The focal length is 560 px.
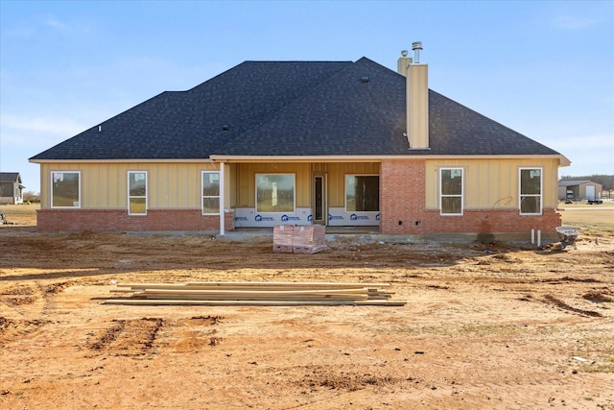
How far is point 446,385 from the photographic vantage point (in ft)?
19.2

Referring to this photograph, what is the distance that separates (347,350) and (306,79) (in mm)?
20770

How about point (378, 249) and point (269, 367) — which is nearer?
point (269, 367)

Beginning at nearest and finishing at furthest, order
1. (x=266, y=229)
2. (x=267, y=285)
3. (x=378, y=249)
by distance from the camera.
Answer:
(x=267, y=285), (x=378, y=249), (x=266, y=229)

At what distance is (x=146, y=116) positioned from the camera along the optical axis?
2416cm

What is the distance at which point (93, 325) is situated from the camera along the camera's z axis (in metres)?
8.41

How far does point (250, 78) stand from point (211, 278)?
15.6m

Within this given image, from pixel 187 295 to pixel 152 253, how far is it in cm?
792

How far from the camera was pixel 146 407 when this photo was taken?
5.28 metres

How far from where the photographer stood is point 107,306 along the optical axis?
386 inches

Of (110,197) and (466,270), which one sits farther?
(110,197)

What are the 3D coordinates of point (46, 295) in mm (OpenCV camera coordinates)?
(-5097, 1765, 10914)

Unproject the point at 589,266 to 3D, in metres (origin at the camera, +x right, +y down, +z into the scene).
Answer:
(7.67, 1.67, 15.14)

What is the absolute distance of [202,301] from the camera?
9992mm

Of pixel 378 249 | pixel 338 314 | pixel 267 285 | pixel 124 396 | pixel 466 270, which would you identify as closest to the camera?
pixel 124 396

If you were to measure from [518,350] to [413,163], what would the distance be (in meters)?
13.8

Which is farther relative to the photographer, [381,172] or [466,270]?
[381,172]

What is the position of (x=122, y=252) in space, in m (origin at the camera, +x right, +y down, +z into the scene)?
(-6.00, 1.53, 18.12)

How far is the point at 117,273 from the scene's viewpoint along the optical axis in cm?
1384

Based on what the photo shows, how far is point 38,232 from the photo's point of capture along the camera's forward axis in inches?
874

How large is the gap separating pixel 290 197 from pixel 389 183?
480 centimetres

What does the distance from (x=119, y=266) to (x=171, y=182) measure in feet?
23.2

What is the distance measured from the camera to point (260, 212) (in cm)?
2348
